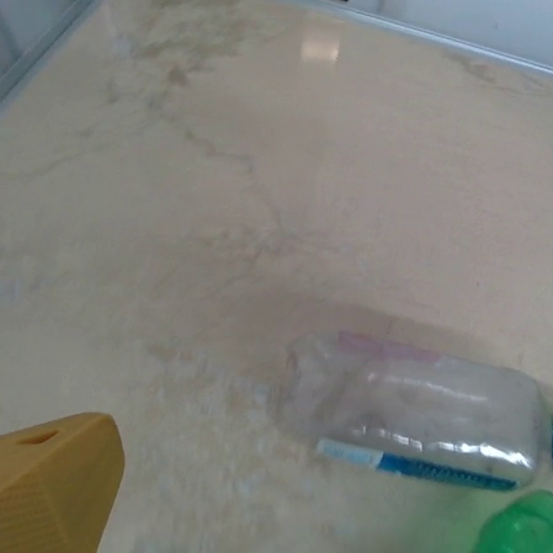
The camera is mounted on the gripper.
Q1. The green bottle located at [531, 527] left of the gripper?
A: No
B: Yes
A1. A: No

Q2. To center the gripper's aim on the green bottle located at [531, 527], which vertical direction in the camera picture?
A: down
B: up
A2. A: down

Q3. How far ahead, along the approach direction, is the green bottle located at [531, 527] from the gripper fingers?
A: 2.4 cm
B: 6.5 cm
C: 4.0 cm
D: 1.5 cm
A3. B: 6.5 cm

